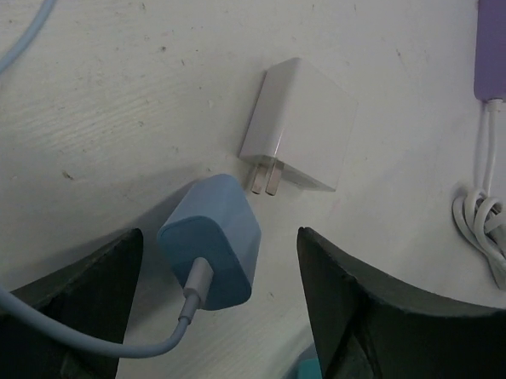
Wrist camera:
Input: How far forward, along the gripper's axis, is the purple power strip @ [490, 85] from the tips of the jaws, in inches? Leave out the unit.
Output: 8.1
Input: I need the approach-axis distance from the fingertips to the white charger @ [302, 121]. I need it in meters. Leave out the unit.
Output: 0.054
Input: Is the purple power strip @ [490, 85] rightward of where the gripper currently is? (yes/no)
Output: yes
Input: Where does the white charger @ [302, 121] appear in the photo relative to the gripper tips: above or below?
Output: above
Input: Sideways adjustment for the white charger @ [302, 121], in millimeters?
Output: 41 right
